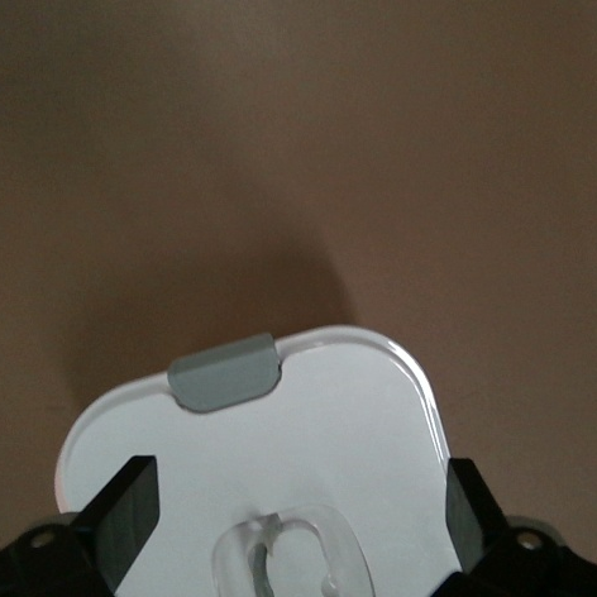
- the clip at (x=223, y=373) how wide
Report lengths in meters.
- 0.036 m
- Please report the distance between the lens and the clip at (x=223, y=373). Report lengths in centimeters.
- 28.6 cm
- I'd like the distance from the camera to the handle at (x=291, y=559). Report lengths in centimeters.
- 31.1 cm
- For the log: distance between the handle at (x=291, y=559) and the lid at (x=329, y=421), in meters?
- 0.095 m
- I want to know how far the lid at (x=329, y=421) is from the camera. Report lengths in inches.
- 11.8 in
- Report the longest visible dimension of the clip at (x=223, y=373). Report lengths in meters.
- 0.065 m
